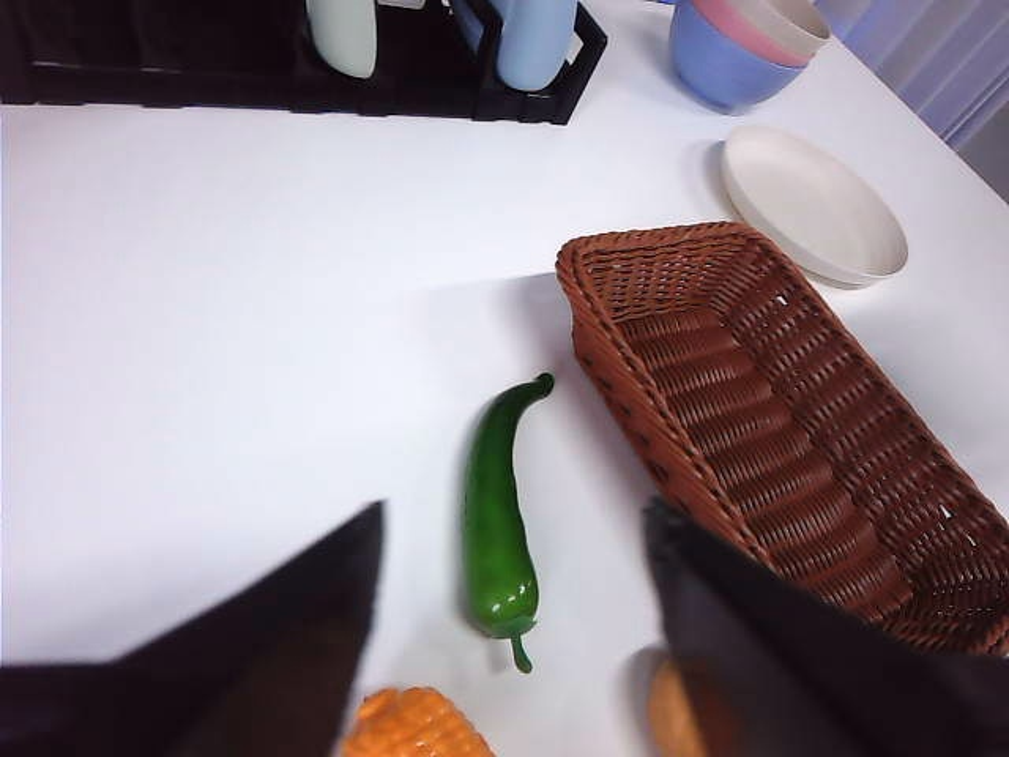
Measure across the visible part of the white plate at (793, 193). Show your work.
Actual size ≈ 19.6 cm
Edge pixels: (728, 137), (892, 273)
Size in pixels = sqrt((892 - 728)^2 + (273 - 137)^2) = 213 px
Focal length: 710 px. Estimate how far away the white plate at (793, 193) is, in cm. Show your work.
Depth = focal length * actual size / size in pixels = 710 * 19.6 / 213 = 65.3 cm
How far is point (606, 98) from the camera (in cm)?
67.6
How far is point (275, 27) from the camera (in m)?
0.503
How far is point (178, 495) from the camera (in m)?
0.311
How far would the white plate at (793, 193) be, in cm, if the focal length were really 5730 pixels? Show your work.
Depth = focal length * actual size / size in pixels = 5730 * 19.6 / 213 = 527.3 cm
